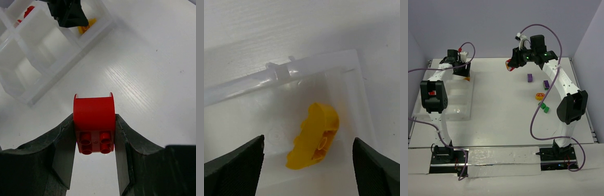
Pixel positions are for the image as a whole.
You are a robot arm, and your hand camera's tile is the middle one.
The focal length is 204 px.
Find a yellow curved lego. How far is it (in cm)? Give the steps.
Position in the image: (313, 137)
Endpoints: (300, 168), (329, 105)
Size in the image = √((329 − 300)² + (168 − 105)²) = 69 px
True size ≈ 6.0 cm
Distance from the camera = focal length × true size / size in the image = 204 × 6.0 / 69 = 17.7 cm
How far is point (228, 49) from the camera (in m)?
0.19
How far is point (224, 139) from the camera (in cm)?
20.4
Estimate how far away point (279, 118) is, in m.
0.20
